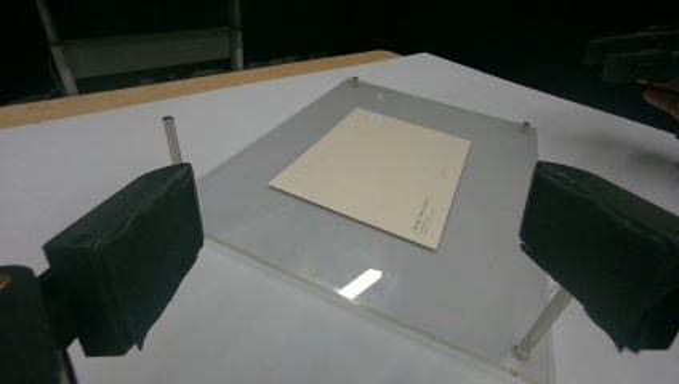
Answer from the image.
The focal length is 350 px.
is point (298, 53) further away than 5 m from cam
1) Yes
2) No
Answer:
2
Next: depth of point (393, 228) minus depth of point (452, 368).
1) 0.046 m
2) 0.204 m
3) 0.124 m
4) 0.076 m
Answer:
4
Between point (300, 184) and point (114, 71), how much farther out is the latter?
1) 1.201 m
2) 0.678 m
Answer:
1
